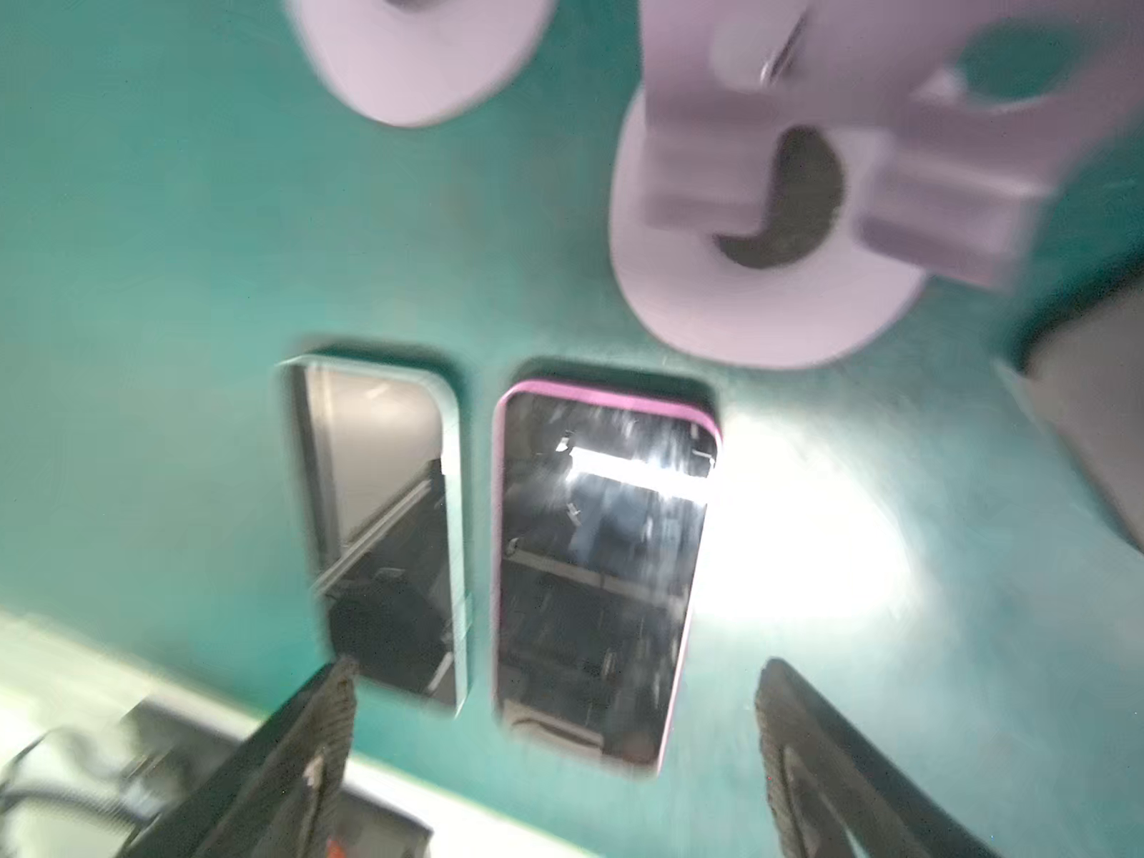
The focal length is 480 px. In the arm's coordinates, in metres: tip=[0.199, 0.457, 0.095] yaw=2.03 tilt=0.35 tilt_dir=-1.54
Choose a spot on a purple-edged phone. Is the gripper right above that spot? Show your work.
Purple-edged phone: pixel (605, 460)
Spot straight below the gripper: (623, 496)
Offset right in the picture ≈ -0.007 m
Offset up in the picture ≈ 0.012 m
Picture right, in the arm's axes = (cos(yaw), sin(yaw)) = (cos(2.03), sin(2.03)) = (-0.443, 0.896)
Picture up, in the arm's axes = (-sin(yaw), cos(yaw)) = (-0.896, -0.443)
Move = offset right * picture right + offset up * picture up = -0.007 * (-0.443, 0.896) + 0.012 * (-0.896, -0.443) = (-0.008, -0.012) m
Target = tip + move = (0.199, 0.457) + (-0.008, -0.012) = (0.191, 0.445) m
Distance to move = sqrt((-0.008)^2 + (-0.012)^2) = 0.014 m
Lined up (within 0.02 m)? 0.014 < 0.02, so yes
